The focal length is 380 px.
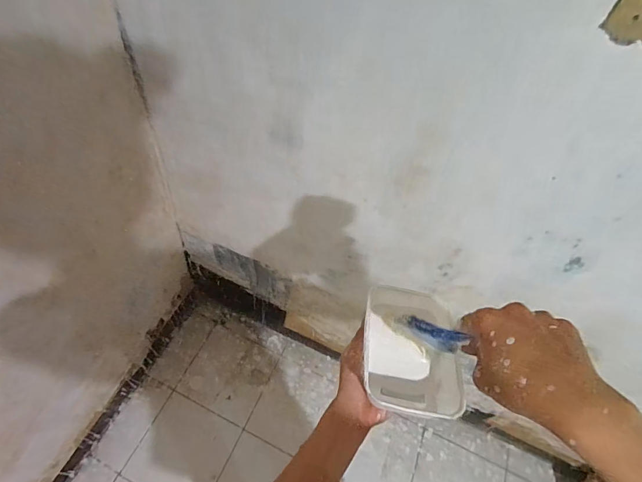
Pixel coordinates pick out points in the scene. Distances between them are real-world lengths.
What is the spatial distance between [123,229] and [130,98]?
34.6cm

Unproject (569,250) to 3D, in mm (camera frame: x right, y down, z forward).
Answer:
(439, 17, 714)

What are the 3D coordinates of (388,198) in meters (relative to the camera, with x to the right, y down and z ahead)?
(0.133, -0.086, 0.781)

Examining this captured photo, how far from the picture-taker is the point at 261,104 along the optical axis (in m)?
0.742

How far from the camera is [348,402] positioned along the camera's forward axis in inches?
18.77

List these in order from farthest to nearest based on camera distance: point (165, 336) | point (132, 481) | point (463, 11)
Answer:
point (165, 336) → point (132, 481) → point (463, 11)

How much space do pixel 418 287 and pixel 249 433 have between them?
866 mm

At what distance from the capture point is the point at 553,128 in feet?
1.863

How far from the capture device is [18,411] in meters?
0.893

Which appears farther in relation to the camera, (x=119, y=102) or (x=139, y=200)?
(x=139, y=200)

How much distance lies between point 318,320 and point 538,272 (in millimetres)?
779

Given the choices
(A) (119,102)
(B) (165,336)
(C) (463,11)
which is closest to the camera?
(C) (463,11)

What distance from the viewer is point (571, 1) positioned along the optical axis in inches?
18.00

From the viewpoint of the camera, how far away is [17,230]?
2.247 ft

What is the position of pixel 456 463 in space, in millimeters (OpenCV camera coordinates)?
(482, 797, 1410)

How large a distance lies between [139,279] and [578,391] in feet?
3.814

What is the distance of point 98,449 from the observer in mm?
1280

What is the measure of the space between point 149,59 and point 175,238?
0.626 meters

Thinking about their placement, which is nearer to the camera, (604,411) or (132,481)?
(604,411)

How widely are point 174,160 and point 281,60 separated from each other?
48.4 cm

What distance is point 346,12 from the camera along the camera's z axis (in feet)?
1.817

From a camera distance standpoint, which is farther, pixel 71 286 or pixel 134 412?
pixel 134 412

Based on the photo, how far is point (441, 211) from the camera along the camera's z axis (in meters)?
0.745
